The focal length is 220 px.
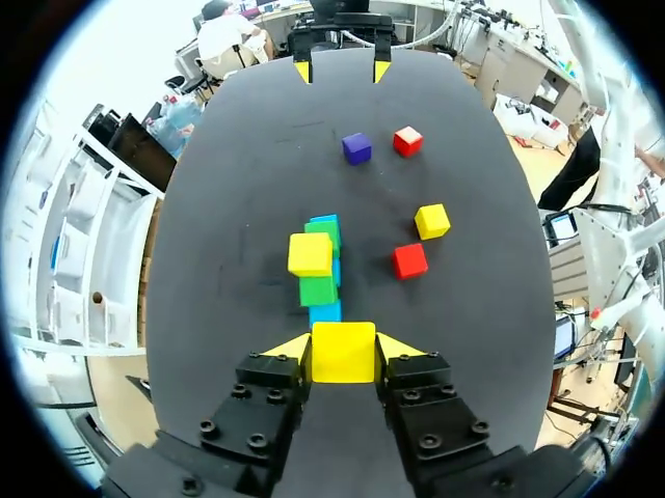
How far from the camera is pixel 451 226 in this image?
0.26m

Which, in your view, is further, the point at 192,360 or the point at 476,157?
the point at 476,157

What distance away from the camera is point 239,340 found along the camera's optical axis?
24.8 centimetres

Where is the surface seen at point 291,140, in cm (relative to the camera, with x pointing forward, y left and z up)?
(32.3, 8.5, 19.0)

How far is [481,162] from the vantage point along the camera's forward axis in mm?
286

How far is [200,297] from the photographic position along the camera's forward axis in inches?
10.51

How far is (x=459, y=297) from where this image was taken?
23.9 cm

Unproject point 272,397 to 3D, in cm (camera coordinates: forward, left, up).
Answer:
(6.0, 2.4, -4.9)

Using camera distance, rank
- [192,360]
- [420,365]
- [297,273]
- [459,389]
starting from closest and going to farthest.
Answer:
[420,365]
[297,273]
[459,389]
[192,360]

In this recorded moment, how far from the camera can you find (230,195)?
0.30 meters

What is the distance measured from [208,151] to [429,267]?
443 millimetres

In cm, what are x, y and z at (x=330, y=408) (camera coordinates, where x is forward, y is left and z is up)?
(21.8, 1.4, -18.7)

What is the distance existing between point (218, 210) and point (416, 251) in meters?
0.29

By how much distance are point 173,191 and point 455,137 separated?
53.8cm

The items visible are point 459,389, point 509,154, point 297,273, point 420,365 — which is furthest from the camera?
point 509,154

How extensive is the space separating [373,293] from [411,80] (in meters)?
0.46

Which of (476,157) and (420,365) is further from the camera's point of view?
(476,157)

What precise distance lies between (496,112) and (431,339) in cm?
196.2

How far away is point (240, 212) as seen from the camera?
29.5cm

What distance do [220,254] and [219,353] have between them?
0.14 metres

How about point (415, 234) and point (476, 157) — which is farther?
point (476, 157)

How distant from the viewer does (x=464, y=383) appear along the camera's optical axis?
0.21m

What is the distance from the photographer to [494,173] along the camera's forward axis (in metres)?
0.28
